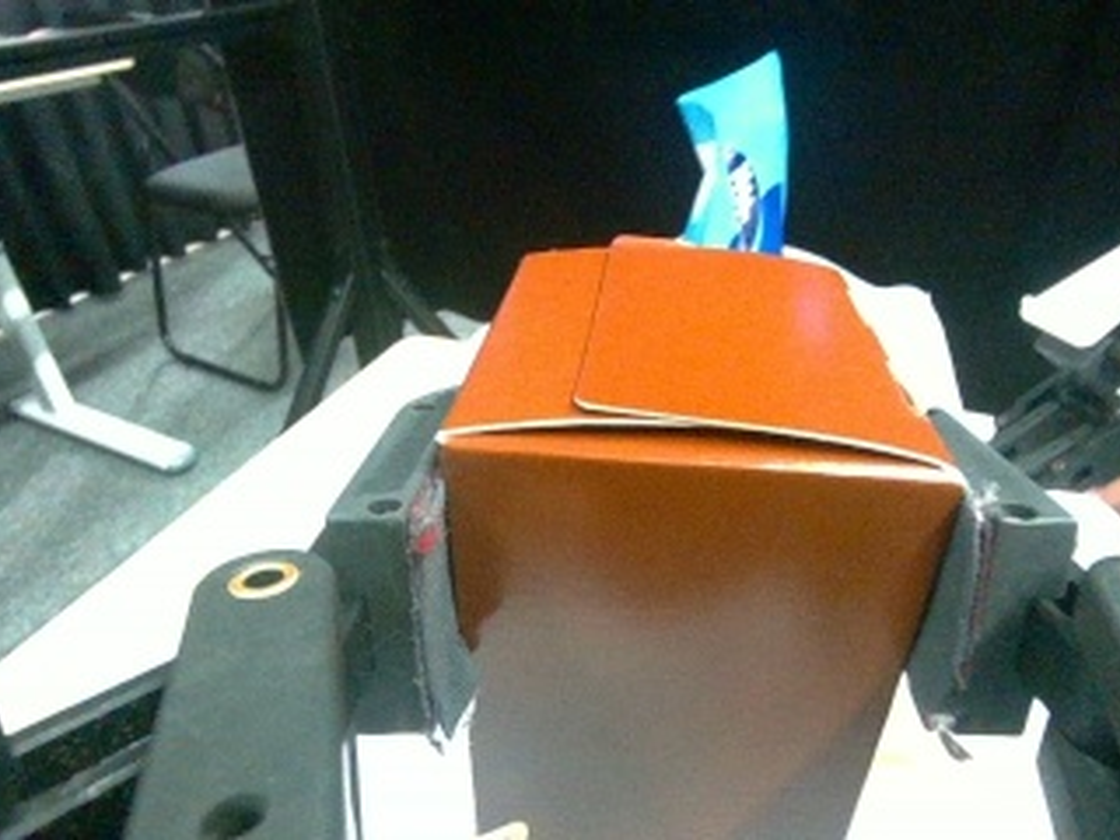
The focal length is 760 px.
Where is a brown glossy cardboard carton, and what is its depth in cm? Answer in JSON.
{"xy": [705, 481], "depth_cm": 7.7}
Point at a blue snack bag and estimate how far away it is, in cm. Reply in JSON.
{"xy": [733, 110], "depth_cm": 29.4}
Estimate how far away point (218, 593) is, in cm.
6.7
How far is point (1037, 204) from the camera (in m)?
1.05
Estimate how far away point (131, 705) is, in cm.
6.5
